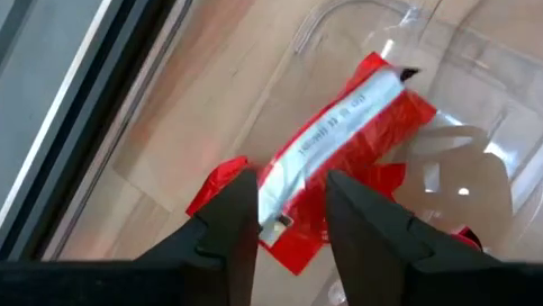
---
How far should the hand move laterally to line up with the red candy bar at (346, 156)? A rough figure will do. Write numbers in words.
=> Right by two centimetres
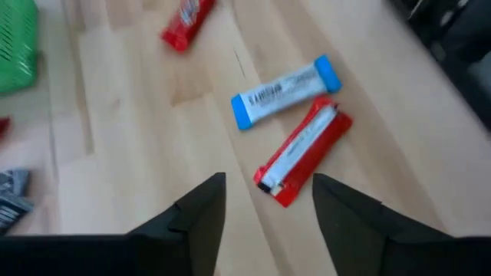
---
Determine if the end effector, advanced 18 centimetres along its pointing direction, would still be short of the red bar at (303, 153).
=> Nope
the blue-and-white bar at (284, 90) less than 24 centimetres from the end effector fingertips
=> Yep
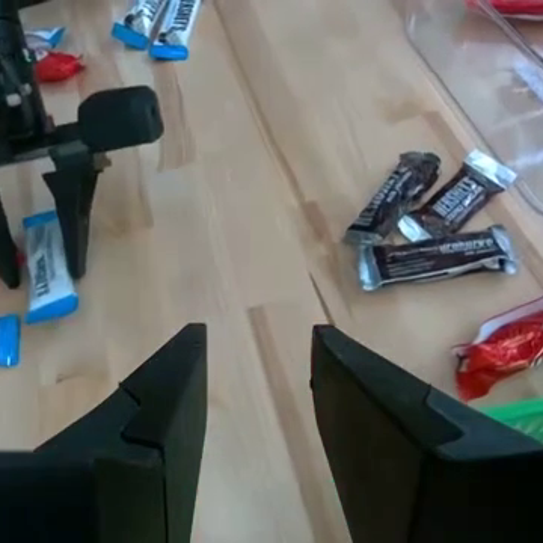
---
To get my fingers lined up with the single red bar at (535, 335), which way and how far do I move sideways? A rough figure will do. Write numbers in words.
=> Right by fourteen centimetres
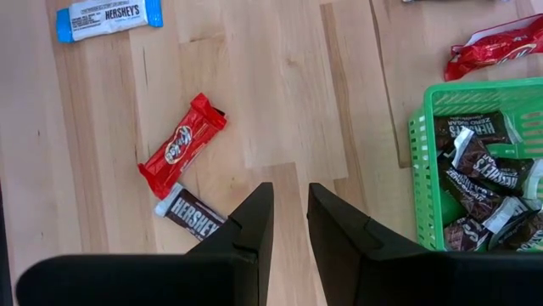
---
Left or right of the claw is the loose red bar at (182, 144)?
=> Left
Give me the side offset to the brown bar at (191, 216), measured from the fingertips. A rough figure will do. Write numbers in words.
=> Left by eight centimetres
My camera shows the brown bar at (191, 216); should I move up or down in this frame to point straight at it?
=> Down
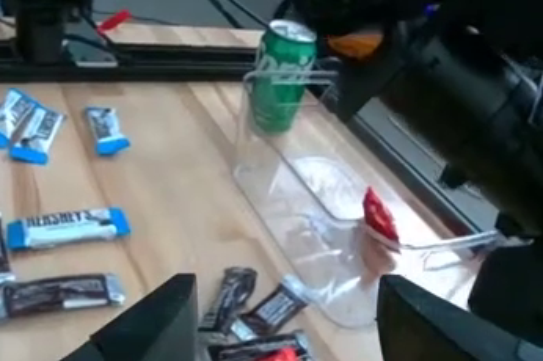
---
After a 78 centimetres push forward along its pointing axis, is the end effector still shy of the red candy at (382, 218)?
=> Nope
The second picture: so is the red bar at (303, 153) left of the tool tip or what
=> Nope
